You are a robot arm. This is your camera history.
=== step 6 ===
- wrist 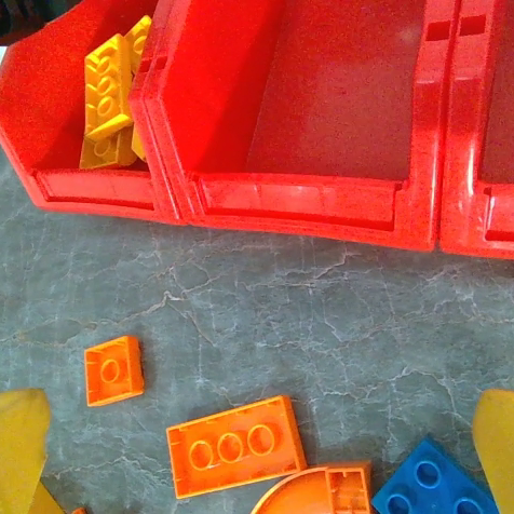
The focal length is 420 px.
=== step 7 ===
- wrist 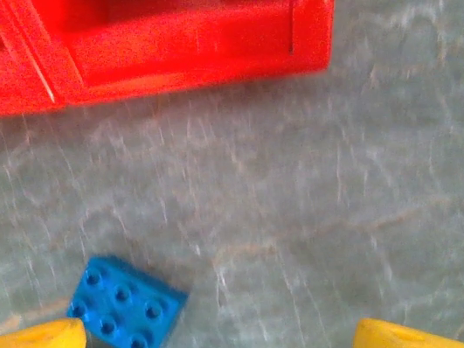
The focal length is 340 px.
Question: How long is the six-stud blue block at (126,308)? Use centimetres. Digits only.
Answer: 4.9

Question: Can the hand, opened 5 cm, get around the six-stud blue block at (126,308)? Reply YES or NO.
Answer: YES

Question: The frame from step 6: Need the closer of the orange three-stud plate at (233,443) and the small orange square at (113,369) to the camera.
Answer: orange three-stud plate

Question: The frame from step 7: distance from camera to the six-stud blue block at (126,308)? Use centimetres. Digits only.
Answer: 15.4

